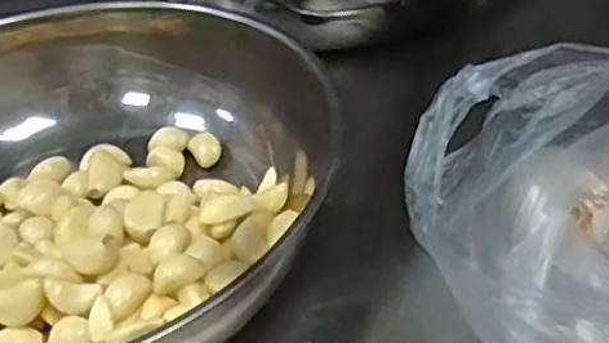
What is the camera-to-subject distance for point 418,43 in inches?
25.50

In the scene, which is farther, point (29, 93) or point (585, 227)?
point (29, 93)

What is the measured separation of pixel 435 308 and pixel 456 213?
5.8cm

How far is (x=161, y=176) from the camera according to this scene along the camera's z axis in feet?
1.663

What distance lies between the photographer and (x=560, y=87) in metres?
0.461

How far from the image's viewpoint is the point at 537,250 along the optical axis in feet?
1.284

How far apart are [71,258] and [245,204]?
9.8 centimetres

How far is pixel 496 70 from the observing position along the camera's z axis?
463 mm

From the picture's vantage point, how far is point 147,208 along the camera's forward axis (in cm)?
45.3

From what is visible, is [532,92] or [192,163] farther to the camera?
[192,163]

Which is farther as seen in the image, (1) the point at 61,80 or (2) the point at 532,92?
(1) the point at 61,80

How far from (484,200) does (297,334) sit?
0.131 meters

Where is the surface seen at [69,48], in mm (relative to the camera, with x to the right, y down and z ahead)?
(-160, -85, 533)

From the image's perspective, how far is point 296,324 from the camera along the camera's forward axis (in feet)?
1.388

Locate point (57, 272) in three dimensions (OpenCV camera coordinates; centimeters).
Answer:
(-12.9, 5.3, 42.1)

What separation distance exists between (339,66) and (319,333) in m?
0.295

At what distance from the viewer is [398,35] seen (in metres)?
0.640

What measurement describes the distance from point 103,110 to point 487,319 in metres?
0.336

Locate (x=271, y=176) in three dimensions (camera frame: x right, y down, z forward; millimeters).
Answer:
(-20, 2, 499)

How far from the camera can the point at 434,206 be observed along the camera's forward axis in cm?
42.9

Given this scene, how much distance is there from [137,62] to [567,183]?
0.902ft
